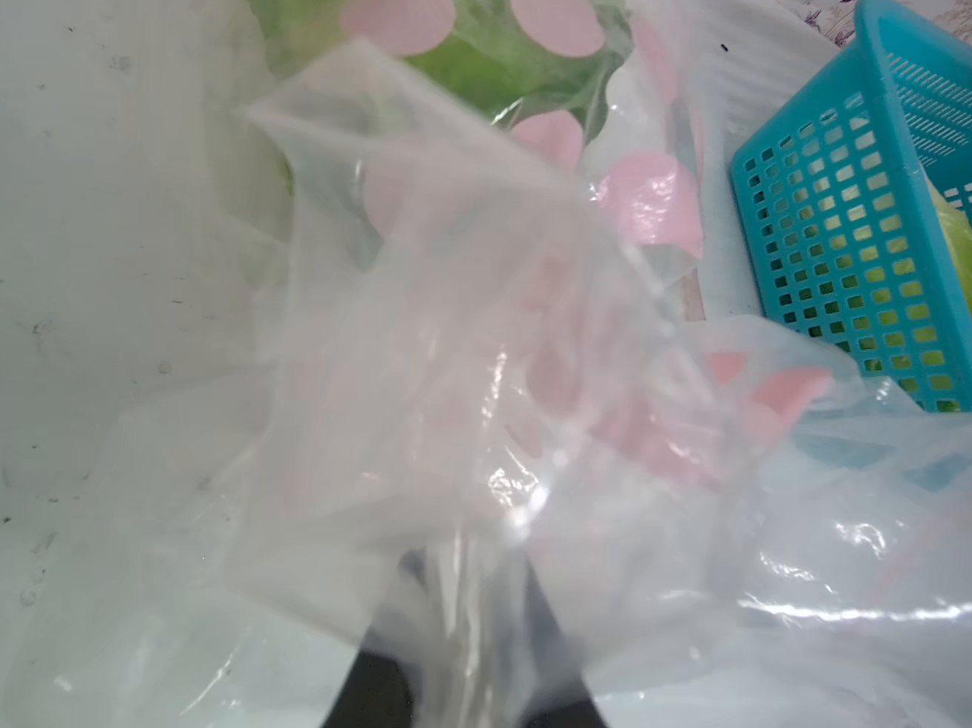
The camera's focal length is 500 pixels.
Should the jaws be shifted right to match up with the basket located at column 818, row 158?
yes
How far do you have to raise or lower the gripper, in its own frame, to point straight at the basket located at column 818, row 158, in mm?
up 22 millimeters
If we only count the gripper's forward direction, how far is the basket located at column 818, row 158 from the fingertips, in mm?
232 millimeters
